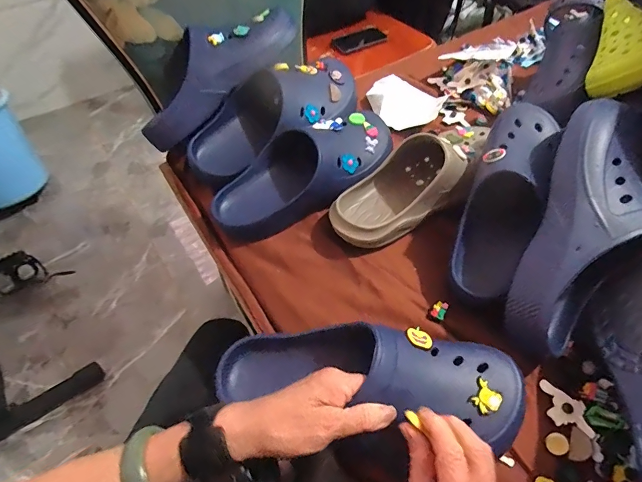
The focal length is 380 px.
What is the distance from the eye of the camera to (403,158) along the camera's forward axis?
0.562 metres

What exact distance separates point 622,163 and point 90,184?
160.6 centimetres

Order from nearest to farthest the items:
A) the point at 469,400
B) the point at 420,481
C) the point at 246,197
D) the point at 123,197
the point at 420,481, the point at 469,400, the point at 246,197, the point at 123,197

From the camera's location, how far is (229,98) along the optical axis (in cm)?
56.8

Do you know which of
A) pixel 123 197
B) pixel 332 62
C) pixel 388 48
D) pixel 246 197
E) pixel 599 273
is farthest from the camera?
pixel 123 197

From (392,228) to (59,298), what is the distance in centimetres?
111.9

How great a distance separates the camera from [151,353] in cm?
108.8

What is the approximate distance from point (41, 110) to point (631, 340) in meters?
2.076

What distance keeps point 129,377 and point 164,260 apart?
1.163ft

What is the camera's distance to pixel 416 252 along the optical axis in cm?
48.9

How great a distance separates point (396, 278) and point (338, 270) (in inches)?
2.85

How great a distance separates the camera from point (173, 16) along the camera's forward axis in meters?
0.566

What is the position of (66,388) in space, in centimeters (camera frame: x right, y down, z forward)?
(-63.5, 37.1, 101.9)

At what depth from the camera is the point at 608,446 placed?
0.347 meters

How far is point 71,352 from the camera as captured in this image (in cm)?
109.4

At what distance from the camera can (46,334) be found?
1.129 m

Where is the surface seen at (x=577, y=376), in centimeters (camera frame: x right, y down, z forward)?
(27.5, 14.5, 38.7)

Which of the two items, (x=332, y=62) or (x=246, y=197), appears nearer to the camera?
(x=246, y=197)

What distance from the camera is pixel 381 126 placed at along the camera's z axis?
0.575 metres

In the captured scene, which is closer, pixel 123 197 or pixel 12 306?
pixel 12 306

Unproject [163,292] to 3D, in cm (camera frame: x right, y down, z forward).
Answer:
(-46.2, 15.2, 117.9)

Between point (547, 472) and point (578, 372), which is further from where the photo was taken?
point (578, 372)

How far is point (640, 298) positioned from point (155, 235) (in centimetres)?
127.2
